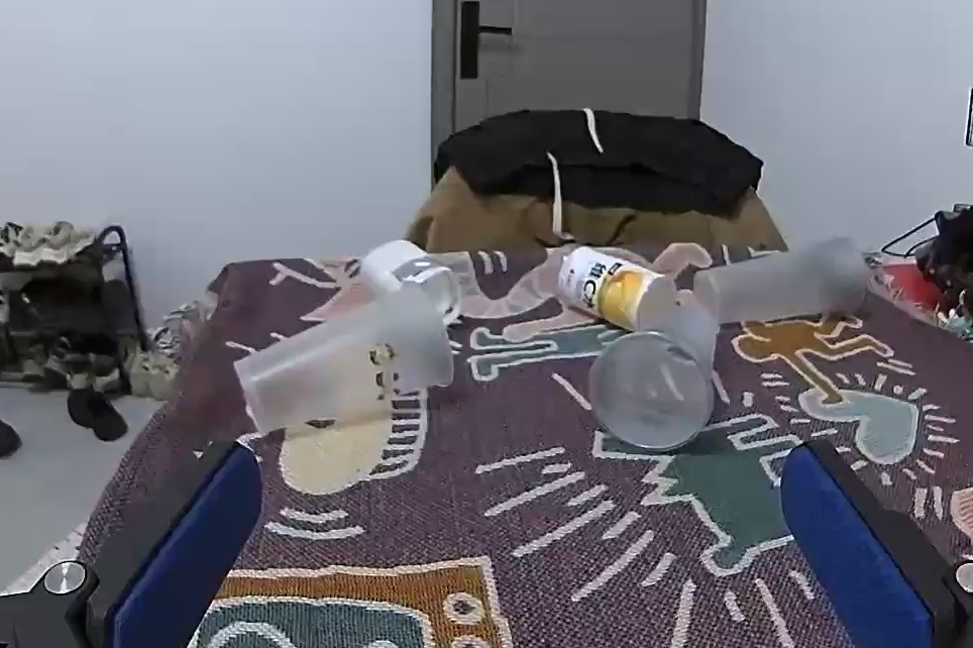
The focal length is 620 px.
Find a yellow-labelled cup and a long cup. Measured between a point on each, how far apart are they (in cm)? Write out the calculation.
Yellow-labelled cup: at (609, 290), depth ≈ 58.0 cm
Long cup: at (780, 280), depth ≈ 60.7 cm
Difference across the image ≈ 18.8 cm
Depth difference = 60.7 - 58.0 = 2.7 cm
Distance = sqrt(difference across the image^2 + depth difference^2) = sqrt(18.8^2 + 2.7^2) = 19.0 cm
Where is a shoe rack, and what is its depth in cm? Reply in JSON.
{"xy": [53, 303], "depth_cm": 155.2}
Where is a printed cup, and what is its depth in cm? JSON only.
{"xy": [346, 368], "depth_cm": 42.5}
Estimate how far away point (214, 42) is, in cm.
161.5
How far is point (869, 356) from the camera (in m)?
0.540
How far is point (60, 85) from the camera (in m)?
1.523
